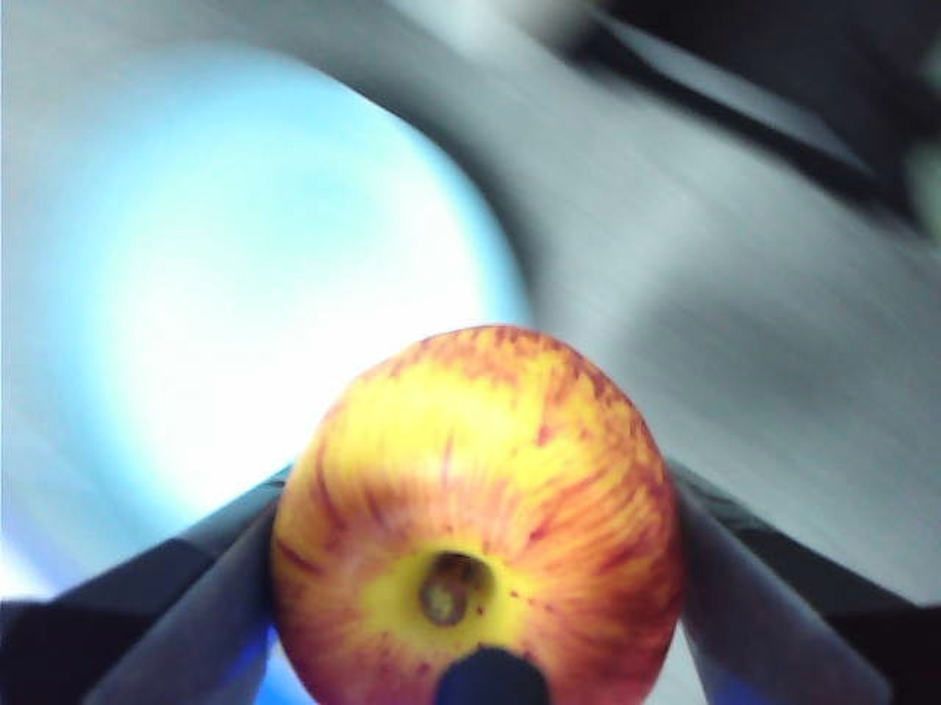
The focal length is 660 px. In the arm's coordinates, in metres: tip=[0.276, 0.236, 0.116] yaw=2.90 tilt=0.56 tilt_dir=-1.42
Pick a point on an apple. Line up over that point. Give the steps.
Apple: pixel (478, 516)
Spot straight below the gripper: (481, 478)
Offset right in the image ~ 0.009 m
Offset up in the image ~ -0.003 m
Image right, in the arm's axes = (cos(yaw), sin(yaw)) = (cos(2.90), sin(2.90)) = (-0.971, 0.239)
Image up, in the arm's axes = (-sin(yaw), cos(yaw)) = (-0.239, -0.971)
Move = offset right * image right + offset up * image up = 0.009 * (-0.971, 0.239) + (-0.003) * (-0.239, -0.971) = (-0.008, 0.005) m
New position = tip + move = (0.276, 0.236) + (-0.008, 0.005) = (0.268, 0.241) m
Distance to move = sqrt((-0.008)**2 + 0.005**2) = 0.009 m
Lined up before the move (within 0.02 m)? 0.009 < 0.02, so yes
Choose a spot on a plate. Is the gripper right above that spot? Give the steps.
Plate: pixel (250, 279)
Spot straight below the gripper: (481, 478)
Offset right in the image ~ -0.118 m
Offset up in the image ~ 0.071 m
Image right, in the arm's axes = (cos(yaw), sin(yaw)) = (cos(2.90), sin(2.90)) = (-0.971, 0.239)
Image up, in the arm's axes = (-sin(yaw), cos(yaw)) = (-0.239, -0.971)
Move = offset right * image right + offset up * image up = -0.118 * (-0.971, 0.239) + 0.071 * (-0.239, -0.971) = (0.098, -0.097) m
New position = tip + move = (0.276, 0.236) + (0.098, -0.097) = (0.374, 0.139) m
Distance to move = sqrt(0.098**2 + (-0.097)**2) = 0.138 m
Lined up (within 0.02 m)? 0.138 >= 0.02, so no
